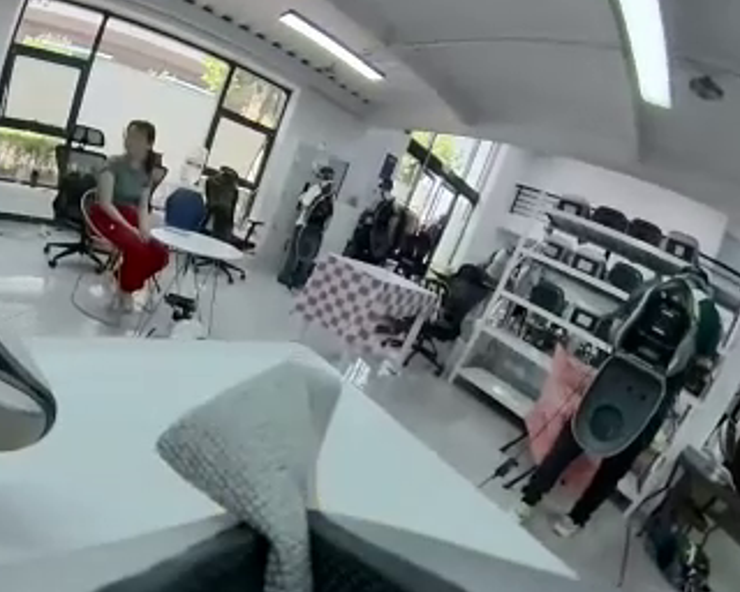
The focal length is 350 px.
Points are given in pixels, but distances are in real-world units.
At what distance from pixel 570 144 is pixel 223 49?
4.15 m

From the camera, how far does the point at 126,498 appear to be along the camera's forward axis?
0.615 feet

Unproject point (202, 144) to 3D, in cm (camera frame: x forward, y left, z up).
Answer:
(404.8, 208.0, 203.3)

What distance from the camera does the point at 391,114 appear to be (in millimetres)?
5055

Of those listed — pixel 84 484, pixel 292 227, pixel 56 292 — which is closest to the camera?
pixel 84 484

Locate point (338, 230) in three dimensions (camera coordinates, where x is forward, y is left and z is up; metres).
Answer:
(5.402, 0.464, 1.024)

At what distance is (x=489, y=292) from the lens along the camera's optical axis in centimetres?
373.6

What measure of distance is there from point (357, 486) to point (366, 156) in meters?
5.70

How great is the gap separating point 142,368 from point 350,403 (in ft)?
0.94

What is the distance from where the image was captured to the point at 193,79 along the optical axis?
12.079 feet

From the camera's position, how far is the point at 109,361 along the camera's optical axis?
1.050 ft

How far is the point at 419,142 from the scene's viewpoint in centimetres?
563.5

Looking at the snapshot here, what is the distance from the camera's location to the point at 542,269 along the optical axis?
346.0cm

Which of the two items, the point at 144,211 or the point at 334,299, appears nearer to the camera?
the point at 144,211

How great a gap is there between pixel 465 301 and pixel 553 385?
1515 millimetres

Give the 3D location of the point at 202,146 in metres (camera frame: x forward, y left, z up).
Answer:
(3.974, 2.042, 1.964)

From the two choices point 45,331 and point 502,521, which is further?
point 45,331

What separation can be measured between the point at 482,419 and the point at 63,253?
12.881 feet

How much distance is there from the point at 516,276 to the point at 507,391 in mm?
1174

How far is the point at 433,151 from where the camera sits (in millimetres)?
5677

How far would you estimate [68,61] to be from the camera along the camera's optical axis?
263.0 centimetres

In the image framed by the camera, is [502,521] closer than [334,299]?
Yes

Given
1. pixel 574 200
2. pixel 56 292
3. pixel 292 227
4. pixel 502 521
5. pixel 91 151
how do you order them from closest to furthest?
pixel 502 521 < pixel 56 292 < pixel 91 151 < pixel 574 200 < pixel 292 227
